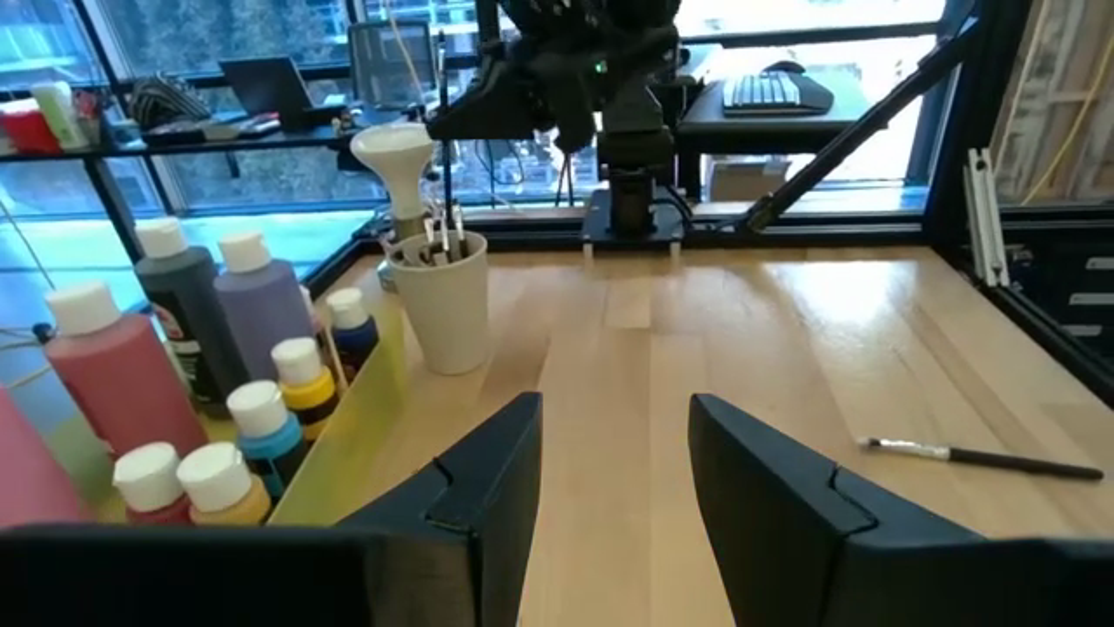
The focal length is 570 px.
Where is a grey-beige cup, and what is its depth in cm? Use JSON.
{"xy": [442, 293], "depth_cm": 45.1}
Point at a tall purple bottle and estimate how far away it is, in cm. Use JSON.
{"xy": [256, 284], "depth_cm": 36.4}
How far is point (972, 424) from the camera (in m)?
0.397
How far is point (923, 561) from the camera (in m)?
0.047
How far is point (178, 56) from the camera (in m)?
3.354
